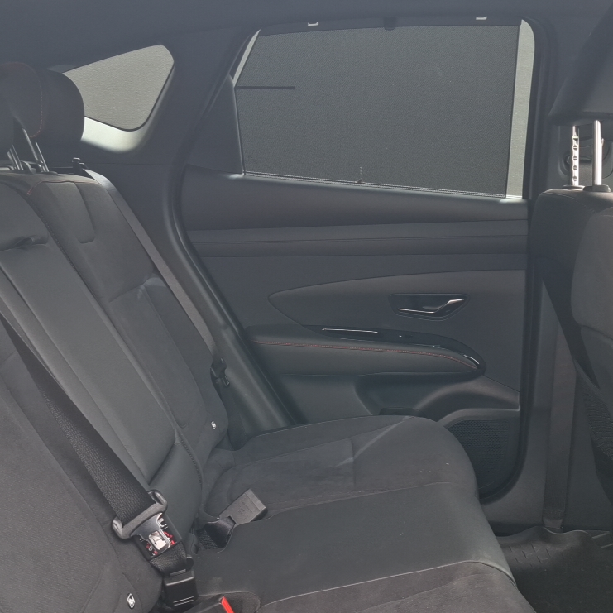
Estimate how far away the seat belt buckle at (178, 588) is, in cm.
103.5
